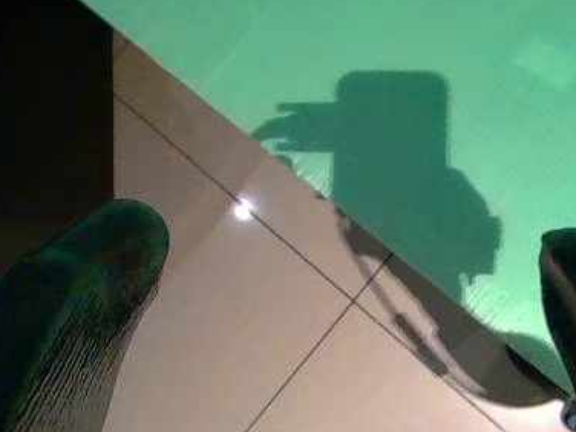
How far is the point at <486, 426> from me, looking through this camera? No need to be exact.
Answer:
29 in
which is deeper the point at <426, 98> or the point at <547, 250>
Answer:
The point at <426, 98>
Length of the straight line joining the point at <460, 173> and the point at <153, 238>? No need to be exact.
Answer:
7 in
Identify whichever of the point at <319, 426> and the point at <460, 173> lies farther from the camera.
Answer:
The point at <319, 426>
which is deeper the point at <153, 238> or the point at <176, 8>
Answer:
The point at <176, 8>
